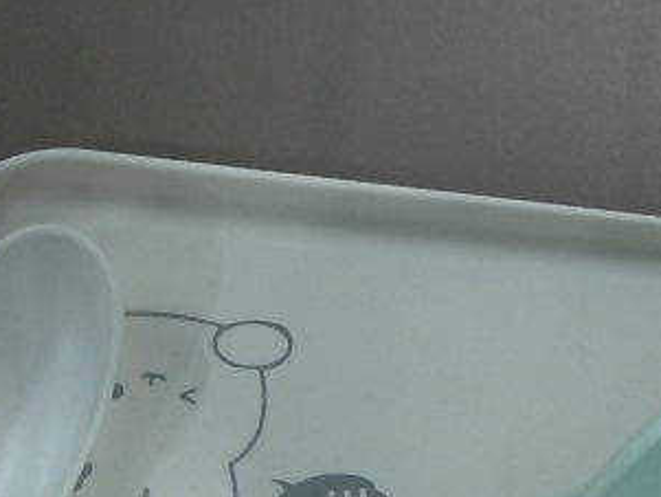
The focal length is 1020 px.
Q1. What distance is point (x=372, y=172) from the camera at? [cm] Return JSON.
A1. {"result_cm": 26.9}

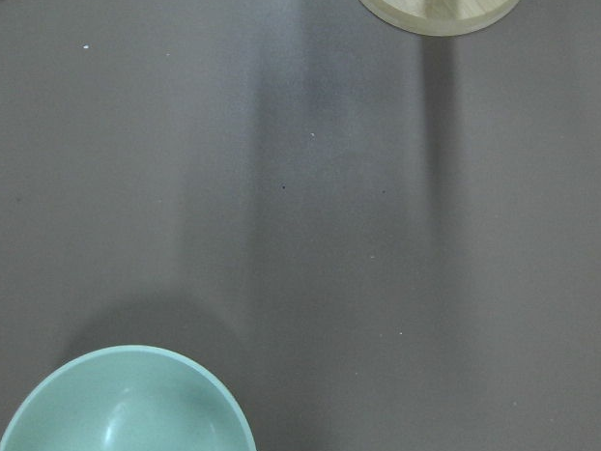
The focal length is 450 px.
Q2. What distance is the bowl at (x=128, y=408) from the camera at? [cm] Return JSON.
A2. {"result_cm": 28.1}

